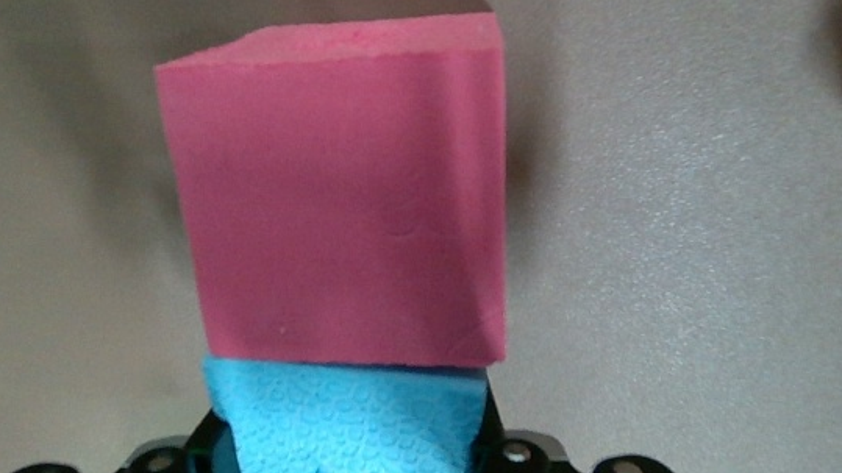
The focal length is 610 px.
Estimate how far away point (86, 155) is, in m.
0.181
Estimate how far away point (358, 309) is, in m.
0.111
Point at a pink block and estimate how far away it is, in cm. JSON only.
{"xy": [338, 149], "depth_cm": 10.3}
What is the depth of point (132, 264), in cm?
19.1
